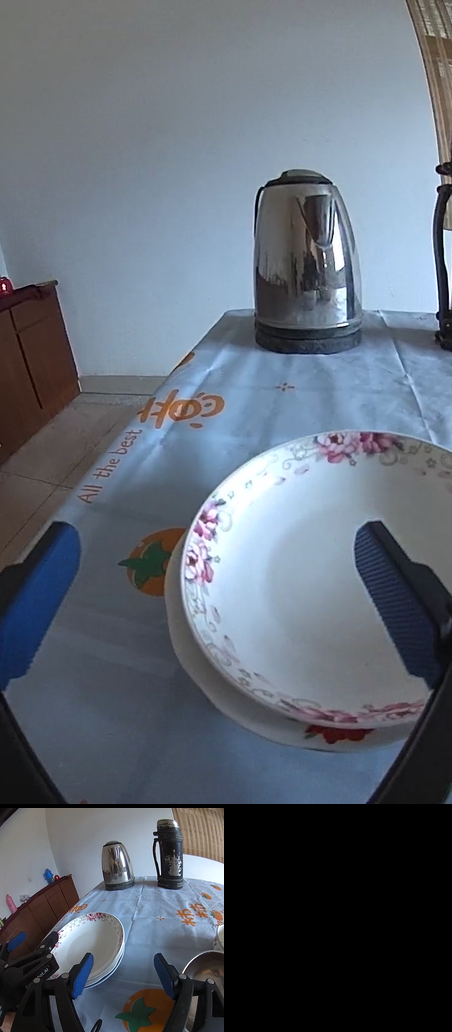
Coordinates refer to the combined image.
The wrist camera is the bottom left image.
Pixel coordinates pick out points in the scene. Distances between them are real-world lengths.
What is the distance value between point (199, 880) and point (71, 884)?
7.580 ft

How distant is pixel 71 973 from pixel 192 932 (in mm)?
259

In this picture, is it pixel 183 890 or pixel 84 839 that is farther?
pixel 84 839

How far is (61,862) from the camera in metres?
1.991

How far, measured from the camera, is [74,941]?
0.241 metres

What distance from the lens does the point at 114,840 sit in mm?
1377

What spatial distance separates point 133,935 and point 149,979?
0.111 meters

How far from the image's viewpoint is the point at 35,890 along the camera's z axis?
175.9cm

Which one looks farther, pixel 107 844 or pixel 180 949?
pixel 107 844

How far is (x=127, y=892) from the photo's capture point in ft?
1.489

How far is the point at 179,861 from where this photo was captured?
323mm

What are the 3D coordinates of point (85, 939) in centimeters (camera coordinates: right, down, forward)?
(-6.4, 4.6, 24.0)

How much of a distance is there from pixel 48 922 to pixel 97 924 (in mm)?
1864

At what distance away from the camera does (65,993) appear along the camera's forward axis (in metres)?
0.054

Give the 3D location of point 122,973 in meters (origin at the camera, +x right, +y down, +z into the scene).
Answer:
(0.017, 0.097, 0.173)

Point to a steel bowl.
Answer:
(217,973)

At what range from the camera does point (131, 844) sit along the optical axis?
133.1 cm

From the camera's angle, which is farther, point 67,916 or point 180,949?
point 67,916
